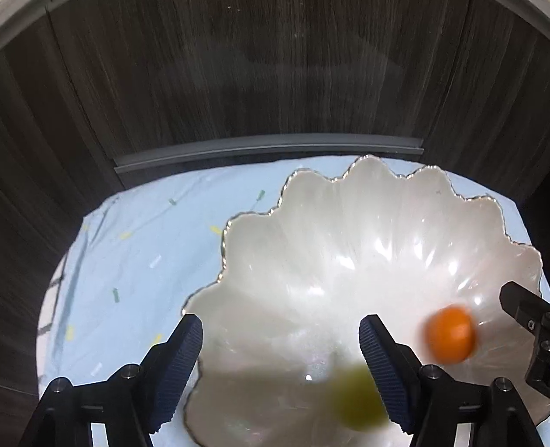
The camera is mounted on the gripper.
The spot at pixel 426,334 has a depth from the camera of 18 cm.
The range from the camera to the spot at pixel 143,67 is 30 cm.
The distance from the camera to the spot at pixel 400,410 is 6 cm.
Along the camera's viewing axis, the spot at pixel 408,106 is 38 cm out.
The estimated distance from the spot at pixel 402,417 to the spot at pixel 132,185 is 54 cm.
